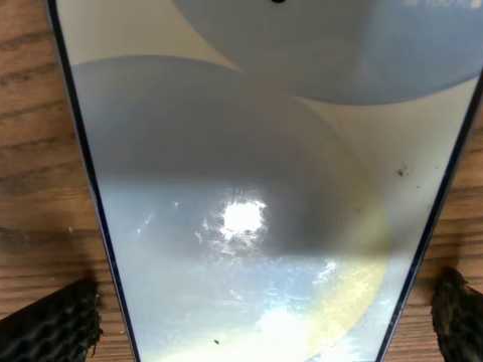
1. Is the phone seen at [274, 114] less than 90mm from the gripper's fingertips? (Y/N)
Y.
